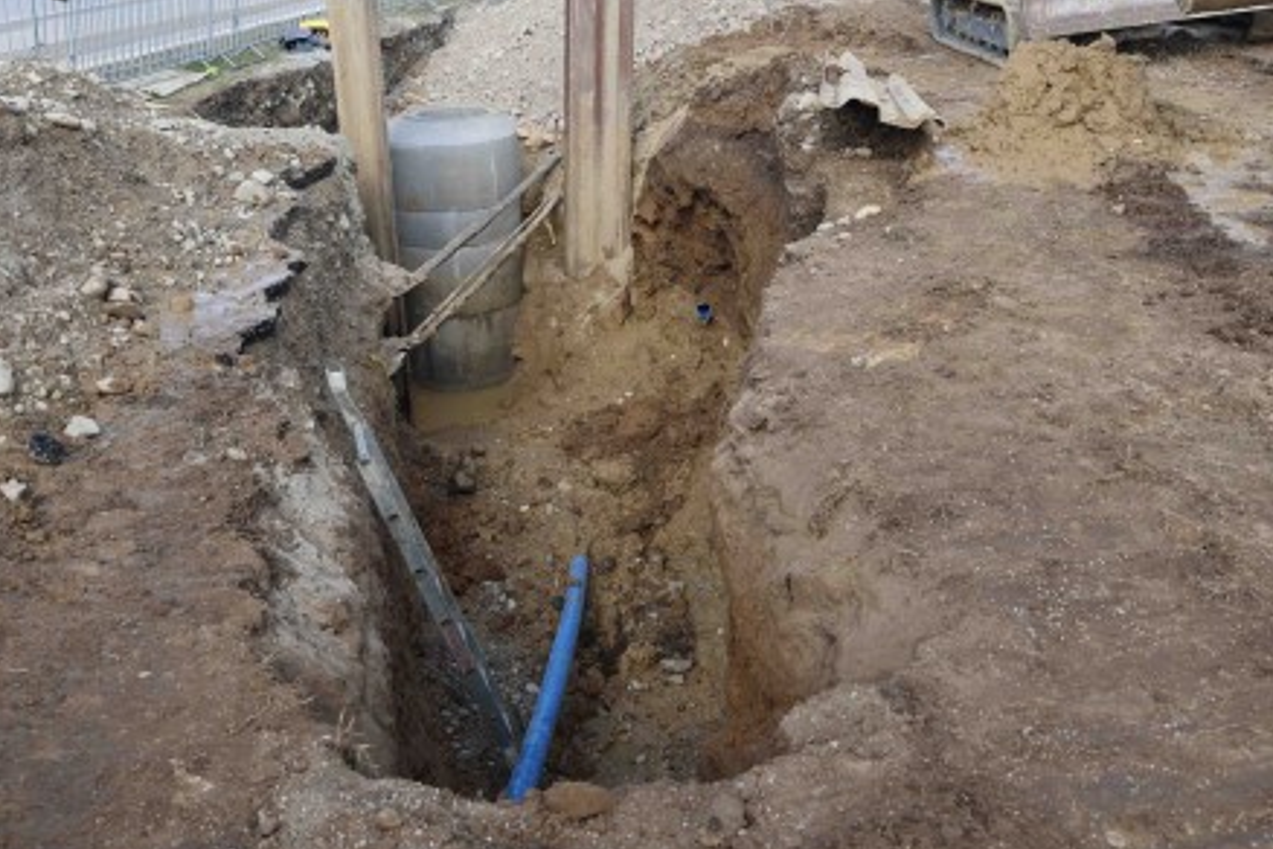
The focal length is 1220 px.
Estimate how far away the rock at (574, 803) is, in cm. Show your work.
Edge pixels: (541, 800), (616, 803)
Real span ≈ 20.9 cm
Span in the image = √((616 − 541)² + (803 − 800)²) = 75 px
Distance from the camera = focal length × real span ÷ span in the image = 1220 × 20.9 ÷ 75 = 340.0 cm
